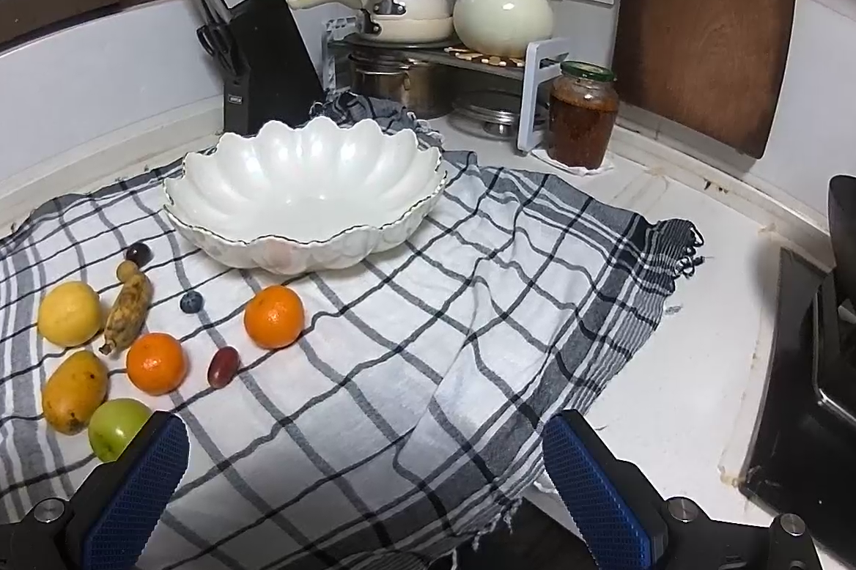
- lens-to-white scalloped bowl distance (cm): 51.7
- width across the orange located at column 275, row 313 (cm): 4.6
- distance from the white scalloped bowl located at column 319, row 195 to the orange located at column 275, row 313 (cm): 23.3
